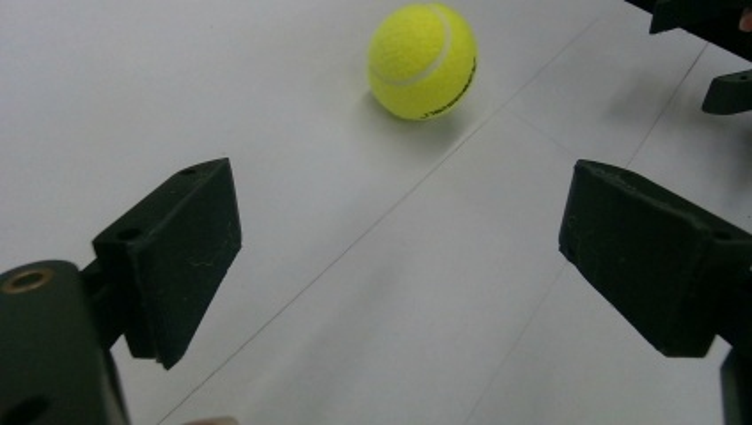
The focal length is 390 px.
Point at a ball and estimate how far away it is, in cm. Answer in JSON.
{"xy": [423, 59], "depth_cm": 20.4}
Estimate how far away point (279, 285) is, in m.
0.18
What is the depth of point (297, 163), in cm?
22.0
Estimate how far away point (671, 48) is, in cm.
36.5
